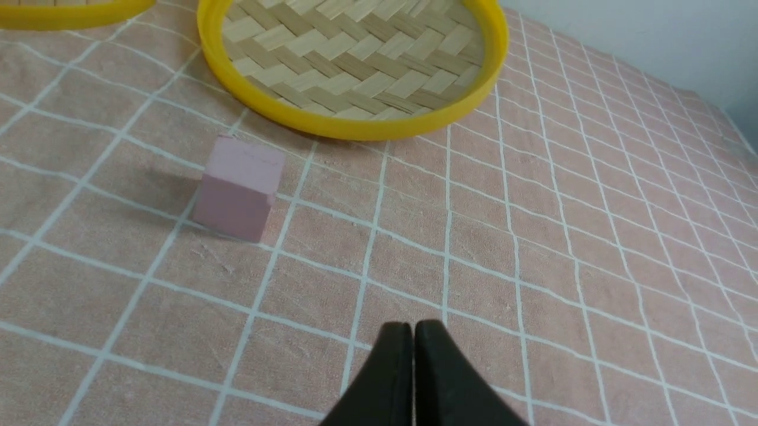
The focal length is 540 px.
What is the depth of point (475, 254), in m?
0.334
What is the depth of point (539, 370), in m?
0.287
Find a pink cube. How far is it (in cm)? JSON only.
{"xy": [246, 164], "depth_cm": 26.0}
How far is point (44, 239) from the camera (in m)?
0.232
